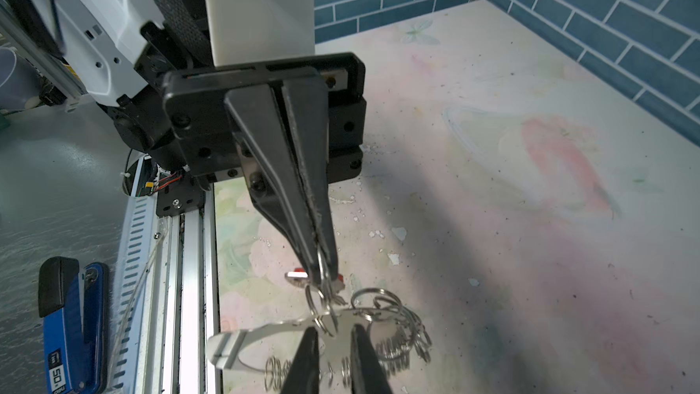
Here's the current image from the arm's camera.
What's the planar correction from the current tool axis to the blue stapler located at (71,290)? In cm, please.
It's 31.1 centimeters left and 15.9 centimeters down in the gripper's frame.
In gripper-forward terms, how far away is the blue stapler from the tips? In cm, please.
Estimated 16.7 centimeters.
